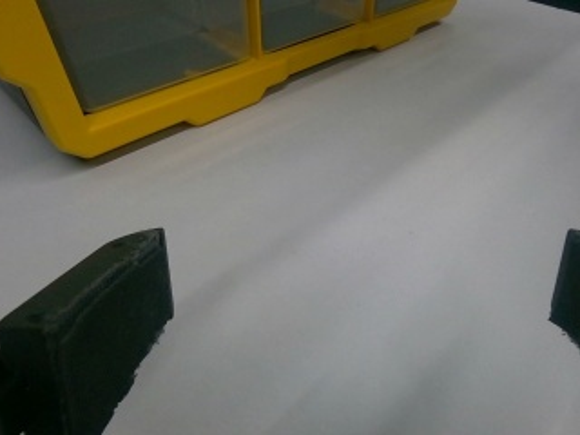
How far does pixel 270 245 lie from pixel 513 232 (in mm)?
126

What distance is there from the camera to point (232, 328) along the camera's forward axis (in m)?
0.161

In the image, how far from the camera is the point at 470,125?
266mm

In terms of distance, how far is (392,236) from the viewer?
195 millimetres

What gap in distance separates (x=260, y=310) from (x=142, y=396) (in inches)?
2.04

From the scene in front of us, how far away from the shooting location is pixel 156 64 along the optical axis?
0.227 metres

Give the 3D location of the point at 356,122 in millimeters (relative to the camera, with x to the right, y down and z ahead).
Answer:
(46, -66, 268)

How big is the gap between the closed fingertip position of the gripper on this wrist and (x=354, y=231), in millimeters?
86

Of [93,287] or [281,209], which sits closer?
[93,287]

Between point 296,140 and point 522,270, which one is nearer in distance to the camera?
point 522,270

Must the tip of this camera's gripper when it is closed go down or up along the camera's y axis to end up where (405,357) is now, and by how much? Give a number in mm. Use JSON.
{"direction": "down", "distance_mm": 48}

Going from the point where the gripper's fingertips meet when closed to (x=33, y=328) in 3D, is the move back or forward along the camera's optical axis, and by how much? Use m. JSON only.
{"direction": "back", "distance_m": 0.057}

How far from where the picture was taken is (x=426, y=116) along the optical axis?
0.274 metres

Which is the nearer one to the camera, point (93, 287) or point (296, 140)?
point (93, 287)

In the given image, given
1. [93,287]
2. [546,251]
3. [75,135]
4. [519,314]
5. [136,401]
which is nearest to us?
[93,287]

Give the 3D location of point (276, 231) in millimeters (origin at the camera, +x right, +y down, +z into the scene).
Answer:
(-6, 7, 198)

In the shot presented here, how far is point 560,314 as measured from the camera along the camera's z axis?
0.241ft

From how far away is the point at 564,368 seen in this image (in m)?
0.145

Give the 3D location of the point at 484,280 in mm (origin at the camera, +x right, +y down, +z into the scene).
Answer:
(91, 29, 175)

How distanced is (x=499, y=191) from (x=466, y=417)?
5.30 inches

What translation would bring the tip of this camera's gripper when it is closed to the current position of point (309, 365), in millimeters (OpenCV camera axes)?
(-13, 49, 38)

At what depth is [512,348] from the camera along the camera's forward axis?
0.152 metres

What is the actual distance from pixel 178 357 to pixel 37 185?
0.134m

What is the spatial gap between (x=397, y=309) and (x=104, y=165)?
0.179 metres

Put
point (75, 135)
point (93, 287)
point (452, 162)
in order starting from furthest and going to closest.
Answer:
1. point (452, 162)
2. point (75, 135)
3. point (93, 287)

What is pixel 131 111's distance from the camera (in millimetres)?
224

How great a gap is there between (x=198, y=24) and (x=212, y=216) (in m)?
0.115
